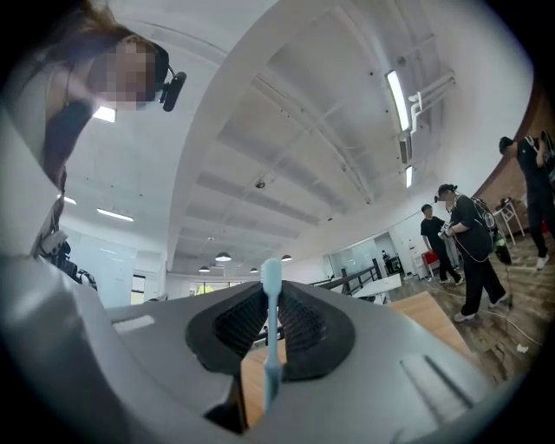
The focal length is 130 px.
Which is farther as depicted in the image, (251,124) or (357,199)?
(357,199)

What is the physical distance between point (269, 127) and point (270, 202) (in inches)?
93.40

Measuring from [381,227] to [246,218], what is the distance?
4.999 m

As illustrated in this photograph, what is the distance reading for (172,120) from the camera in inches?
58.42

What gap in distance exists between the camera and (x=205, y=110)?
69.7 centimetres

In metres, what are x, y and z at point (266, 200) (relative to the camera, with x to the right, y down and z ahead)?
(-0.328, -0.597, 4.054)

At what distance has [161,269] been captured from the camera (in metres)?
3.468

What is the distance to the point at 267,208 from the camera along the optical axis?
4.050 metres

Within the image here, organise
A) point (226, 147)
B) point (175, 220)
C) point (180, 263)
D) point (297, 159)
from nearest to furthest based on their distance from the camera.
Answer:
1. point (175, 220)
2. point (226, 147)
3. point (297, 159)
4. point (180, 263)

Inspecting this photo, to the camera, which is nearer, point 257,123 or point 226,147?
point 257,123

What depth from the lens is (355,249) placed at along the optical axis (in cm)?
522.3

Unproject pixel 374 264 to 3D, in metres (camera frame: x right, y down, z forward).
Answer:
(3.148, 1.467, 3.548)

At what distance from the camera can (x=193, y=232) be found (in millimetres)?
4700

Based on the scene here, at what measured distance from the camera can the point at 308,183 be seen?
345.0cm

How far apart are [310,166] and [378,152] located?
188.0 centimetres

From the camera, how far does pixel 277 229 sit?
578.3 cm

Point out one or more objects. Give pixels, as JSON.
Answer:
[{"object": "light blue toothbrush", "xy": [270, 329]}]

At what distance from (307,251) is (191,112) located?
628.5 cm
